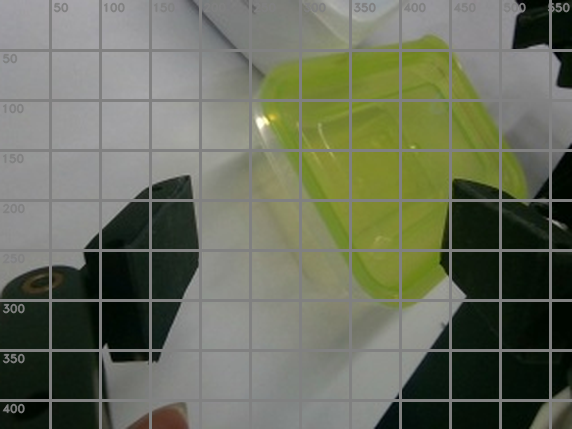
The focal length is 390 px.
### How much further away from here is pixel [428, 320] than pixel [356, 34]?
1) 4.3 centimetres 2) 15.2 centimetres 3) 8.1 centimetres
1

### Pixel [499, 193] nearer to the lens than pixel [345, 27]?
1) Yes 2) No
1

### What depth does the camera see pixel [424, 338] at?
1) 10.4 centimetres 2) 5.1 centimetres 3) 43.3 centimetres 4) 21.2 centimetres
4

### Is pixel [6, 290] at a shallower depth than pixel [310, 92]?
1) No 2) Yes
2

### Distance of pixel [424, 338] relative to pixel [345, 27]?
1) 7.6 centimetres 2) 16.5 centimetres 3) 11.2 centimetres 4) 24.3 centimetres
2

